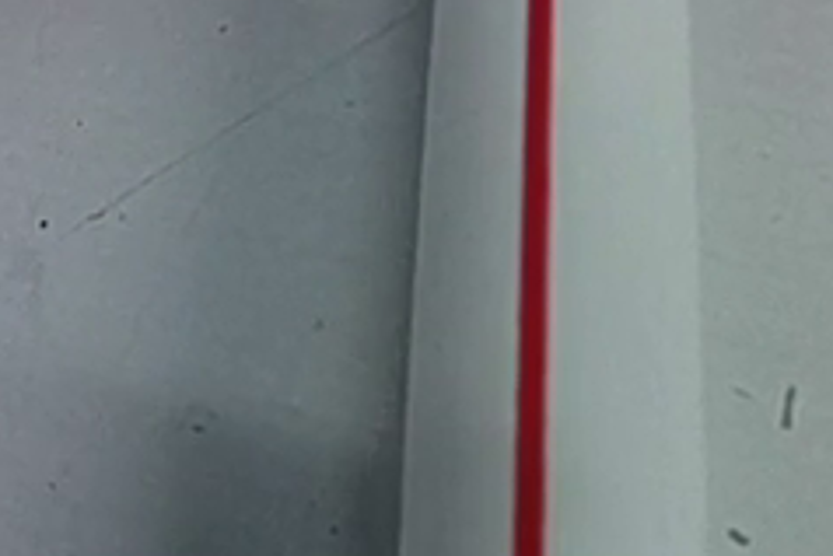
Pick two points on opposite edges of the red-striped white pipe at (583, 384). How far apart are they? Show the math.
Physical span ≈ 2.6 cm
Endpoints: (411, 384), (698, 384)
Span in pixels = 698 - 411 = 287 px
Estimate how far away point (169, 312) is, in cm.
12.4
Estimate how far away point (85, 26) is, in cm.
14.0
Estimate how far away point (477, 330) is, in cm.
10.6
